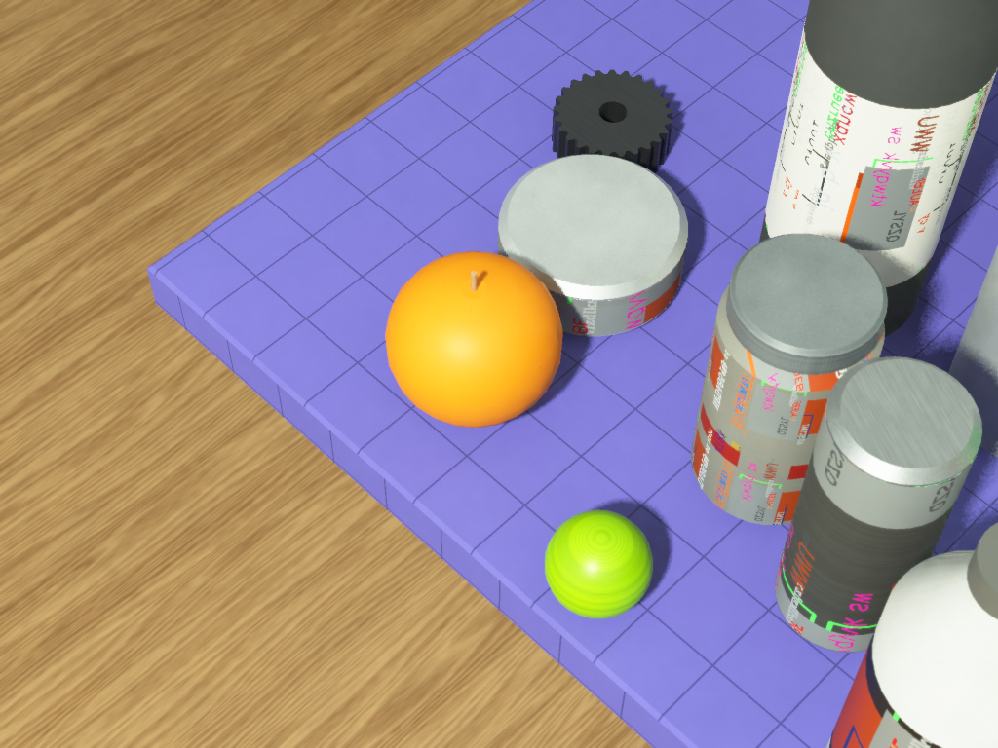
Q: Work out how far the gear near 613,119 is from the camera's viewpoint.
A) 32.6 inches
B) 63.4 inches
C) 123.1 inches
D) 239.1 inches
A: A) 32.6 inches
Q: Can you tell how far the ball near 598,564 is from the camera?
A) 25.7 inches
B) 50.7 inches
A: A) 25.7 inches
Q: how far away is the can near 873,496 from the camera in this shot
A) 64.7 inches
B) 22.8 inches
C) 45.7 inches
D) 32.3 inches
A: B) 22.8 inches
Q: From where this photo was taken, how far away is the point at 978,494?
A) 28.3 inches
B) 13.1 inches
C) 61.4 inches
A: A) 28.3 inches
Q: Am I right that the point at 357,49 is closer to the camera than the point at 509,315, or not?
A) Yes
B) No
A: B) No
